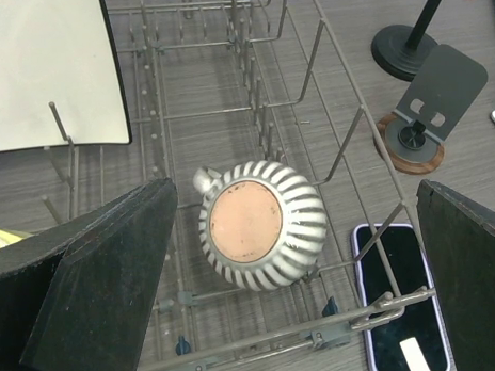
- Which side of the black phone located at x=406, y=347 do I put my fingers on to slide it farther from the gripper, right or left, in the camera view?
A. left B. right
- A.
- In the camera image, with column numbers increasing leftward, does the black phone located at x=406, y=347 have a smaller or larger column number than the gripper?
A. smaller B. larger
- A.
